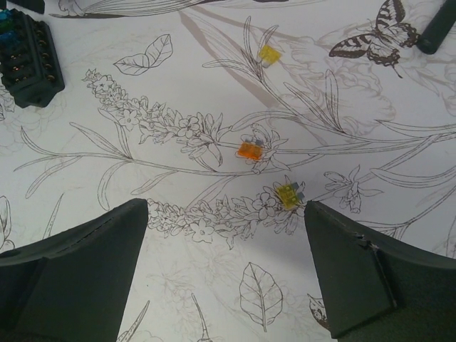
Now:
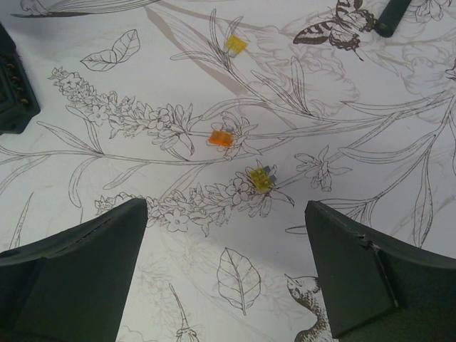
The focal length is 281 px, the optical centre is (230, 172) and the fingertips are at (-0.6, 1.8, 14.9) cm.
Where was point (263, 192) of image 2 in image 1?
[290, 209]
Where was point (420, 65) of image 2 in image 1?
out of view
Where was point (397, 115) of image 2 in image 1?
[435, 137]
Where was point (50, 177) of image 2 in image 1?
[80, 178]
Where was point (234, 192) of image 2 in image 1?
[261, 206]
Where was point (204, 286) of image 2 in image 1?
[226, 298]
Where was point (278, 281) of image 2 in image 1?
[301, 300]
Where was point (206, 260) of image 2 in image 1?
[229, 273]
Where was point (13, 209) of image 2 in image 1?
[45, 207]
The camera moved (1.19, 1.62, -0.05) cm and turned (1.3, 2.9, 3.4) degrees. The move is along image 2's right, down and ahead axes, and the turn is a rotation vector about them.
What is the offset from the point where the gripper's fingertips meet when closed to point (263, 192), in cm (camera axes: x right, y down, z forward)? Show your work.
Match in image 1: (290, 209)
Lens distortion: small
Without the rotation = (290, 209) rotated by (-1.3, -2.9, -3.4) degrees = (278, 212)
Shift in y = 212 − 192 = 20 px
Pixels from centre = 212 − 172 = 40 px
Depth = (focal length × move down − pixels from centre × move ahead) ÷ shift = (281 × 1.62 − 40 × (-0.05)) ÷ 20 = (455.22 − (-2)) ÷ 20 = 457.22 ÷ 20 = 22.9 cm
Right of the camera = (x − centre x) × depth ÷ focal length = (263 − 230) × 22.9 ÷ 281 = 2.7 cm
Down from the camera = (y − centre y) × depth ÷ focal length = (192 − 172) × 22.9 ÷ 281 = 1.6 cm
Offset = (right, down, depth) − fingertips = (2.7, 1.6, 22.9) − (-0.6, 1.8, 14.9) = (3.3, -0.2, 8.0) cm
Between the fingers? no
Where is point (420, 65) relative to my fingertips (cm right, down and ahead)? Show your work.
Match in image 1: out of view, so can't triangulate
Depth ≈ 24.7 cm
Right of the camera ≈ 17.0 cm
Down from the camera ≈ -9.5 cm
Offset = (right, down, depth) − fingertips = (17.0, -9.5, 24.7) − (-0.6, 1.8, 14.9) = (17.6, -11.3, 9.8) cm
Between the fingers? no
